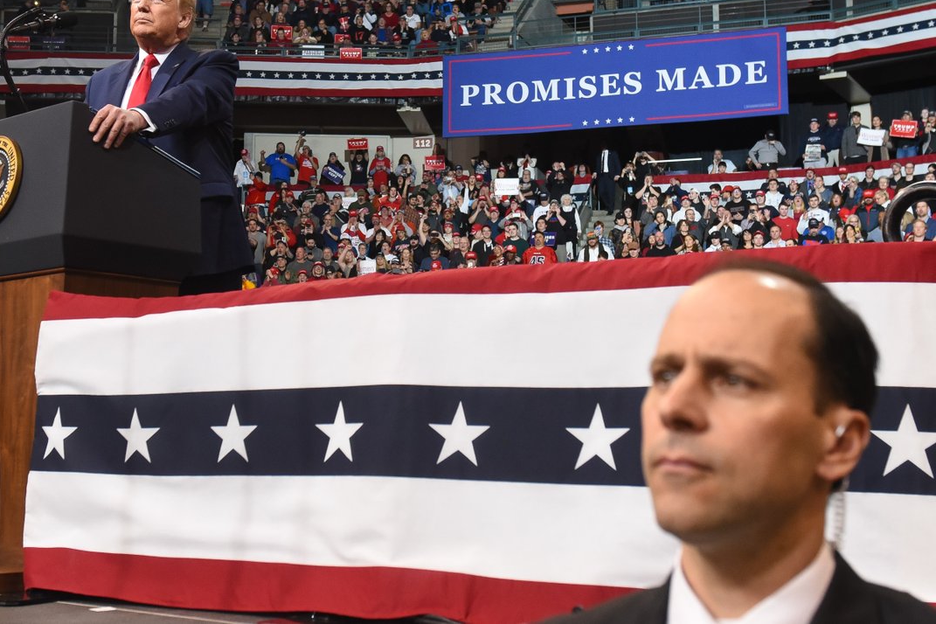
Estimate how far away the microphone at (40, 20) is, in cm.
315.6
